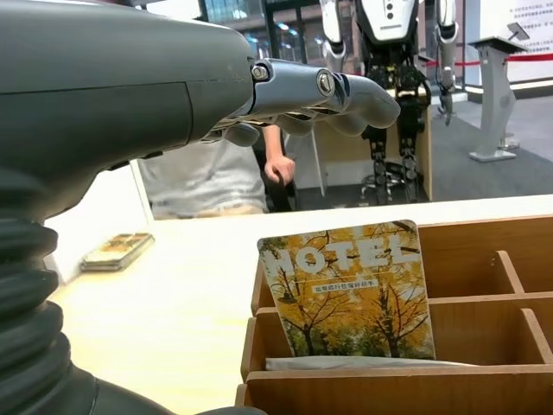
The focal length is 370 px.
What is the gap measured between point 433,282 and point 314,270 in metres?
0.059

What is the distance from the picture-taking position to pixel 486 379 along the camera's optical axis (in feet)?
0.329

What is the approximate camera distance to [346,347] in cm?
12.9

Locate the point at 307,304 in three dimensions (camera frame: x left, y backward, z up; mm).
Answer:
(-10, -124, -33)

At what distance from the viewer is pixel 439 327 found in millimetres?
124

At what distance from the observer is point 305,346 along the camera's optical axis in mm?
132

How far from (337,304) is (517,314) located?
0.196 feet

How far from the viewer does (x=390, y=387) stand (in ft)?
0.352

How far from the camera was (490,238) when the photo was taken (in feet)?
0.449

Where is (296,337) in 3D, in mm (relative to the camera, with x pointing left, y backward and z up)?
(-7, -131, -46)

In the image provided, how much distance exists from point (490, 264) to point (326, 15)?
76.99 inches

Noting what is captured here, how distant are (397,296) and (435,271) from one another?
0.038 m

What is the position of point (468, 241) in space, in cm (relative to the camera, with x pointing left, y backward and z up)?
(-7.4, -13.9, -1.3)

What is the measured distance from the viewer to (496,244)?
0.137 m

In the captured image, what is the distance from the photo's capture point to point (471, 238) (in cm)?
13.8

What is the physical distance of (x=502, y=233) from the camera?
0.135 m

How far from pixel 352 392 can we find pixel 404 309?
31 mm
